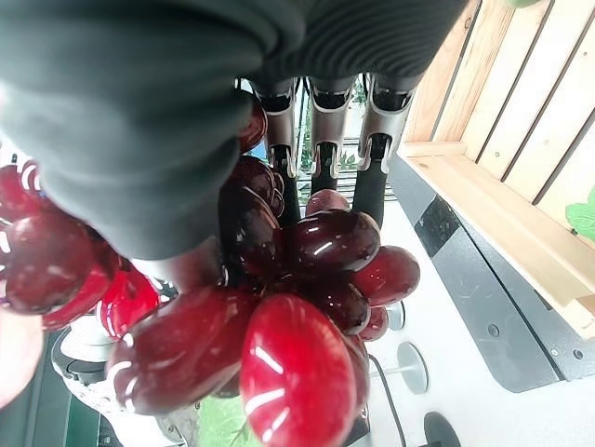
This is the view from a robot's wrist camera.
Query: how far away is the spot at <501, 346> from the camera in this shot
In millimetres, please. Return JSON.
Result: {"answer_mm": 581}
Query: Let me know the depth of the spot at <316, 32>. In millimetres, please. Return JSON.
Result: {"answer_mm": 65}
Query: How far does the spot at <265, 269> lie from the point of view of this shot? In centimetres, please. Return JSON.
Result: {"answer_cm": 9.6}
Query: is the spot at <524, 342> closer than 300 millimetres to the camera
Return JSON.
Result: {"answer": false}
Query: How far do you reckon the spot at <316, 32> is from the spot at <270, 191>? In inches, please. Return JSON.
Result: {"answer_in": 2.2}
